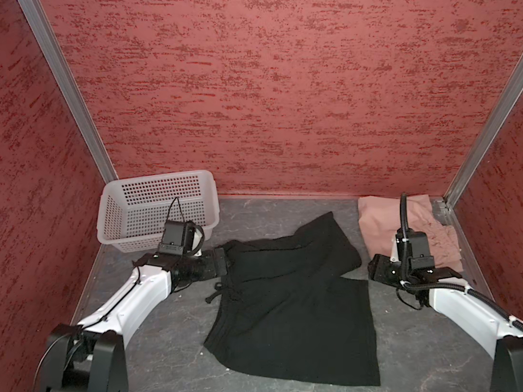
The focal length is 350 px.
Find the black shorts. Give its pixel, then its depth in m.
(292, 305), 0.952 m
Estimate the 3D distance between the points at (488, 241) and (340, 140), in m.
0.55
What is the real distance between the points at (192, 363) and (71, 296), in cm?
41.1
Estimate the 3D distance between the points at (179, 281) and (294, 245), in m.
0.48
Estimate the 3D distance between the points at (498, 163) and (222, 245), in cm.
86.8
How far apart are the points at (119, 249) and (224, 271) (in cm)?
41.5
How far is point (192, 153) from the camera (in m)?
1.11
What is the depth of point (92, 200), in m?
1.11
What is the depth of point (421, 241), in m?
0.71
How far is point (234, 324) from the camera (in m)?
0.90
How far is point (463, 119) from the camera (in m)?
1.03
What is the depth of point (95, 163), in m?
1.12
